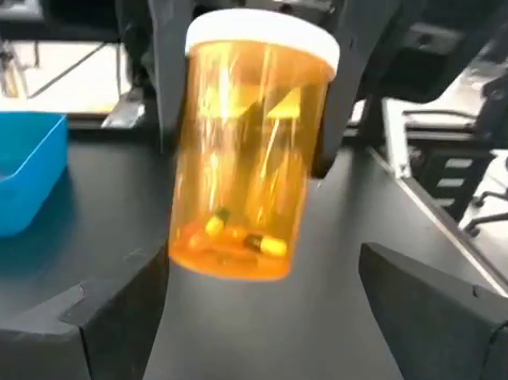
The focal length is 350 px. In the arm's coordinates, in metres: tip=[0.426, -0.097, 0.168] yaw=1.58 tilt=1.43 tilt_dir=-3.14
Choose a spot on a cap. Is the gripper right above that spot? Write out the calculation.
Cap: pixel (262, 31)
Spot straight below the gripper: (267, 255)
Gap right in the picture ≈ -0.009 m
Gap up in the picture ≈ 0.002 m
Picture right, in the arm's axes = (cos(yaw), sin(yaw)) = (cos(1.58), sin(1.58)) = (-0.009, 1.000)
Picture up, in the arm's axes = (-sin(yaw), cos(yaw)) = (-1.000, -0.009)
Move = gap right × picture right + gap up × picture up = -0.009 × (-0.009, 1.000) + 0.002 × (-1.000, -0.009) = (-0.002, -0.009) m
Goal = tip + move = (0.426, -0.097) + (-0.002, -0.009) = (0.424, -0.106) m
Length of the move = √((-0.002)² + (-0.009)²) = 0.009 m
Lined up (within 0.02 m)? 0.009 < 0.02, so yes
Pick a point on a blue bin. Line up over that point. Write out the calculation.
Blue bin: pixel (18, 204)
Spot straight below the gripper: (267, 255)
Gap right in the picture ≈ -0.209 m
Gap up in the picture ≈ 0.196 m
Picture right, in the arm's axes = (cos(yaw), sin(yaw)) = (cos(1.58), sin(1.58)) = (-0.009, 1.000)
Picture up, in the arm's axes = (-sin(yaw), cos(yaw)) = (-1.000, -0.009)
Move = gap right × picture right + gap up × picture up = -0.209 × (-0.009, 1.000) + 0.196 × (-1.000, -0.009) = (-0.194, -0.211) m
Goal = tip + move = (0.426, -0.097) + (-0.194, -0.211) = (0.232, -0.308) m
Length of the move = √((-0.194)² + (-0.211)²) = 0.287 m
Lined up before the move (within 0.02 m)? 0.287 ≥ 0.02, so no
